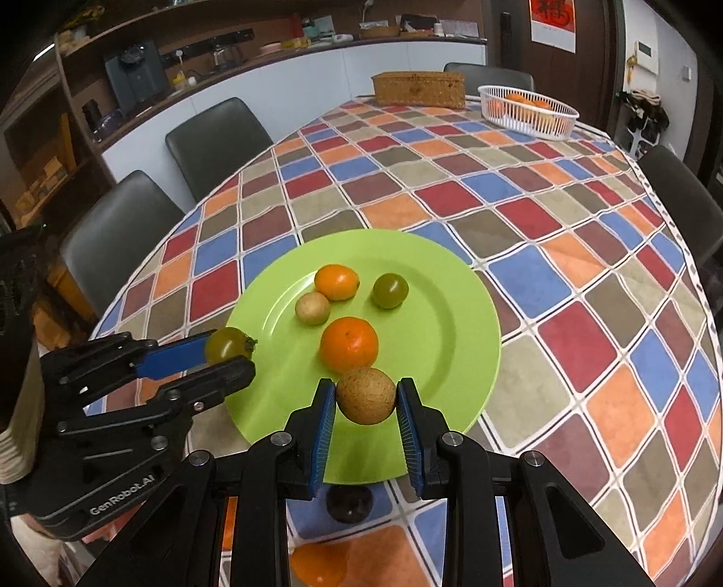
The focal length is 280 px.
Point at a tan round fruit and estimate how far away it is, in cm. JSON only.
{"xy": [365, 392], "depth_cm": 10.8}
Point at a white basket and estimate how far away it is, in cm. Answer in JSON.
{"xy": [553, 125], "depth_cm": 40.7}
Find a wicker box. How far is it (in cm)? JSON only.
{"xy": [410, 88], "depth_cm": 55.7}
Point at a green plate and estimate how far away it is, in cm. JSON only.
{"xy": [440, 339], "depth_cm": 19.9}
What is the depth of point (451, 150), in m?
0.39
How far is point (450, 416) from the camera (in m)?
0.15
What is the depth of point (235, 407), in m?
0.17
